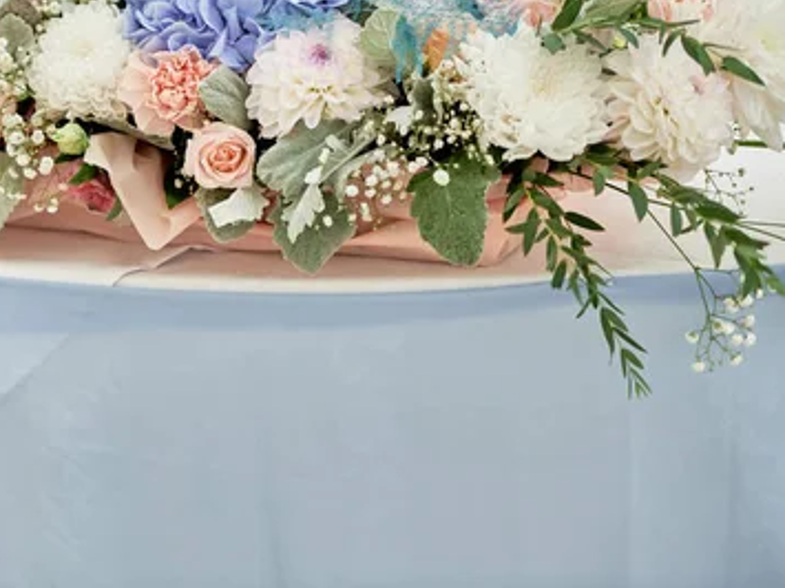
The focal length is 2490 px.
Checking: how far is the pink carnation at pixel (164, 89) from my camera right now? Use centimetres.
158.6 cm
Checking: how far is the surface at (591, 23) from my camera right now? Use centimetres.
152.1 cm
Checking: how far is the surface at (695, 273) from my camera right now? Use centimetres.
154.2 cm
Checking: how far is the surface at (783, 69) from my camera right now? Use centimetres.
152.6 cm
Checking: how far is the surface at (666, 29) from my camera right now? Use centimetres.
150.6 cm
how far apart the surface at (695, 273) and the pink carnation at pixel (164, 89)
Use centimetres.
35.0 cm
